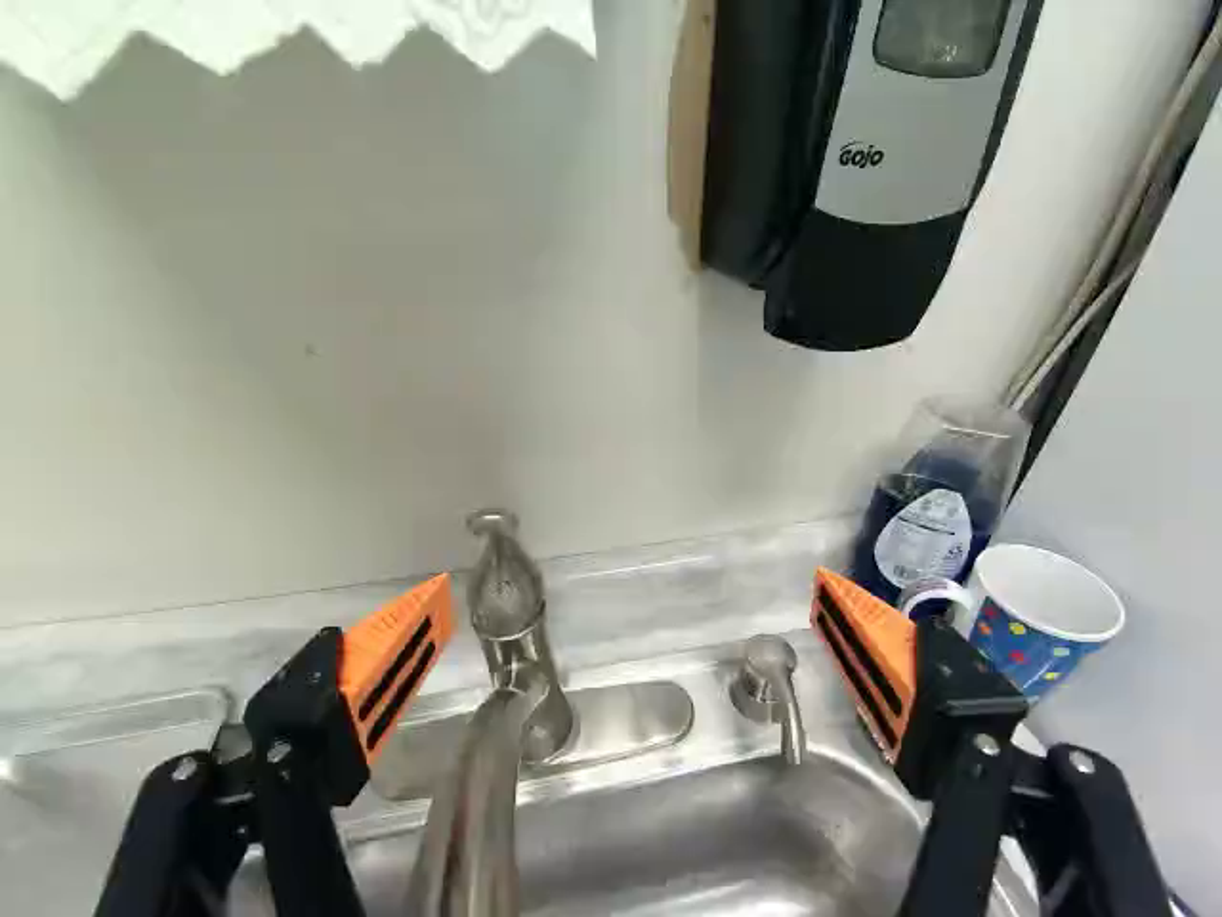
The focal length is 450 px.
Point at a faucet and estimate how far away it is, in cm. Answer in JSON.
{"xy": [464, 874], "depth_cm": 14.5}
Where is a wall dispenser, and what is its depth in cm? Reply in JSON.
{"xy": [860, 113], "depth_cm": 17.6}
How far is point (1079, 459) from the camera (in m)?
0.326
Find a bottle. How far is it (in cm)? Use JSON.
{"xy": [944, 488], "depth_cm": 34.3}
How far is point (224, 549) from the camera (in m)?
0.338
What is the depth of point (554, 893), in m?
0.380
